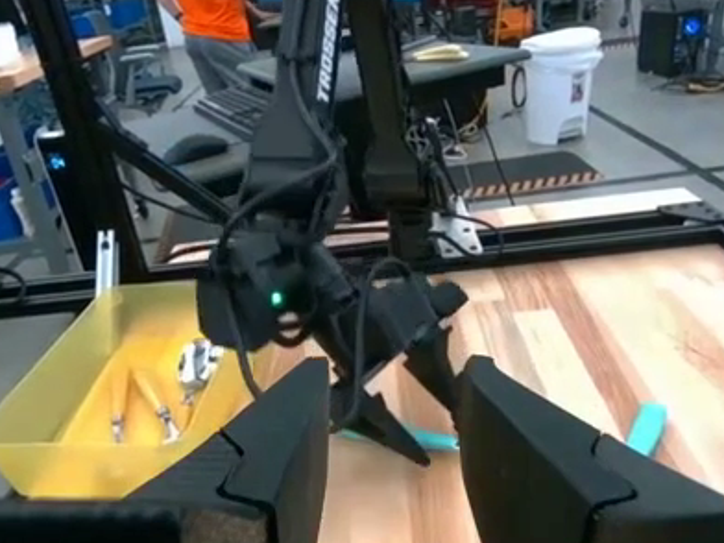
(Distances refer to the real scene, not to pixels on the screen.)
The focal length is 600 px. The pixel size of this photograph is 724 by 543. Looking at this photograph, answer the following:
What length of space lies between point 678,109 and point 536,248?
3942mm

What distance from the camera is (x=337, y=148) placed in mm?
469

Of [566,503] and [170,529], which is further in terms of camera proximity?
[566,503]

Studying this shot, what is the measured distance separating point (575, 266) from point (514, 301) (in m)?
0.111

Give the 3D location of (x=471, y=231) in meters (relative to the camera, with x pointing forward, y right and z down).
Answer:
(0.793, 0.142, -0.051)

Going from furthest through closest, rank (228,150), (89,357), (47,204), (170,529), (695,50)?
(695,50)
(47,204)
(228,150)
(89,357)
(170,529)

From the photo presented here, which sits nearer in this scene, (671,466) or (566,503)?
(566,503)

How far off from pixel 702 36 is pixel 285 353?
5.105 m

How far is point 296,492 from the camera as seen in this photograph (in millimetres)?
76

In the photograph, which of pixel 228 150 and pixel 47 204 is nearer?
pixel 228 150

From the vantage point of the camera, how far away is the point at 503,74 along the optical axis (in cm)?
125.9

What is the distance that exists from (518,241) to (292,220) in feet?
1.391

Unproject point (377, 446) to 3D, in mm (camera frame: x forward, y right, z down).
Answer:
(503, 13, 147)

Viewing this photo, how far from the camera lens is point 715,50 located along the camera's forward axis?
457.7cm

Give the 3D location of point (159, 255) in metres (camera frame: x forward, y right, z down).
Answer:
(0.842, -0.289, -0.022)

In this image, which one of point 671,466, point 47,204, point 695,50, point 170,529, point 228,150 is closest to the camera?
point 170,529

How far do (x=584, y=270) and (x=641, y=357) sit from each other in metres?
0.176

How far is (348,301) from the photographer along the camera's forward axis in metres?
0.454

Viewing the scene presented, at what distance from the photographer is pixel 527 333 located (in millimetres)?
625

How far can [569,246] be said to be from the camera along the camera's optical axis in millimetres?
751

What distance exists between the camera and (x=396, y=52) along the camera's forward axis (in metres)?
0.604

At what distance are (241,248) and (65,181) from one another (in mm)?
1241

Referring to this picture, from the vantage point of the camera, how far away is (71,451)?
44.8 centimetres
